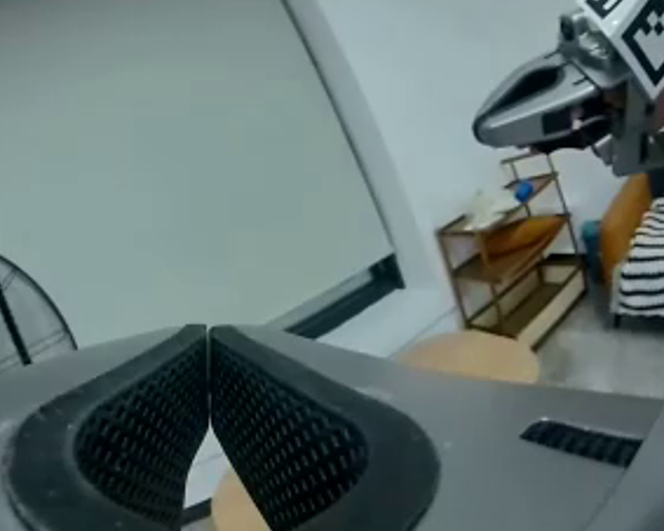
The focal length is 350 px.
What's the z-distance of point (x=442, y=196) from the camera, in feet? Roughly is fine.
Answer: 6
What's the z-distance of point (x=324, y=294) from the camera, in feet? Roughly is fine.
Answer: 6
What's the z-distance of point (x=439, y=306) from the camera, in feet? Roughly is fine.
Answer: 6
